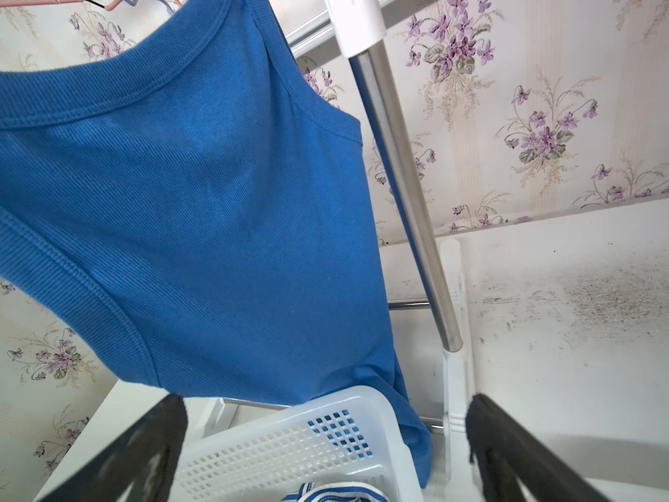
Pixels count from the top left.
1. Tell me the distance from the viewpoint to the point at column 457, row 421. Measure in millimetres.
The camera is 302 mm from the point at column 457, row 421.
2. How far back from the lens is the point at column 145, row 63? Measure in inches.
6.6 in or so.
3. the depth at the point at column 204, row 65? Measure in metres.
Depth: 0.191 m.
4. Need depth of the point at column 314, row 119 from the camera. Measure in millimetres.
Estimated at 250 mm.
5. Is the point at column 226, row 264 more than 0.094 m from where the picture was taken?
yes
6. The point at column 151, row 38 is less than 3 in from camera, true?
no
